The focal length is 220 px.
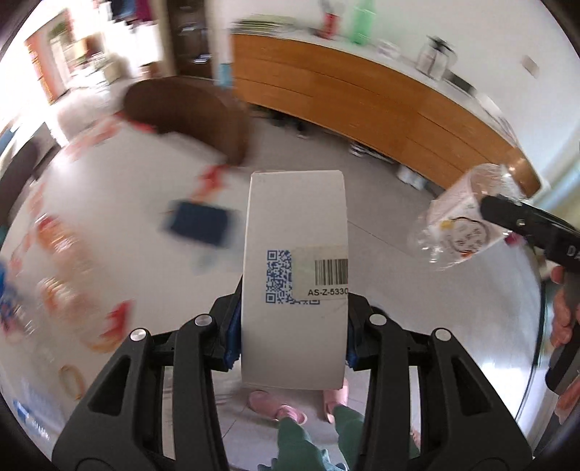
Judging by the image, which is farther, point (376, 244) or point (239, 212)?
point (376, 244)

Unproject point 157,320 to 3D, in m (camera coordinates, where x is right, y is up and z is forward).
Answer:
(-0.173, -0.121, 0.236)

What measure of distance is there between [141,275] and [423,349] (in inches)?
12.95

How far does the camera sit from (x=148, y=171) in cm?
35.5

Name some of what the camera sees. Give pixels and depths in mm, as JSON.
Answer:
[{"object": "white carton", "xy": [295, 261], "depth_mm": 84}]

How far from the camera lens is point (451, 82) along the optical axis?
0.815 m

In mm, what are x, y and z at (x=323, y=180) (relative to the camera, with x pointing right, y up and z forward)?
(14, 20, 91)

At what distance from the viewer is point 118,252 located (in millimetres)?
276

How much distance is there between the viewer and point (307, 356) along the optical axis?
0.074m

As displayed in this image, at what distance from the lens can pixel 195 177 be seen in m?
0.348

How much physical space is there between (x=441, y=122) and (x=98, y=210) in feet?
4.326

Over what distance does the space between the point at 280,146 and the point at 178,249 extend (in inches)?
49.55

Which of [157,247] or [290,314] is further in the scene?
[157,247]

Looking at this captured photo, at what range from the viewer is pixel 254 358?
0.250ft

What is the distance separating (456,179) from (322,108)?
0.887 meters

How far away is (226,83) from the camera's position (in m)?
1.614

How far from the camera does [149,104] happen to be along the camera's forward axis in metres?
0.404

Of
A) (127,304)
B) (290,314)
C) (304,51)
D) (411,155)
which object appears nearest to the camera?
(290,314)
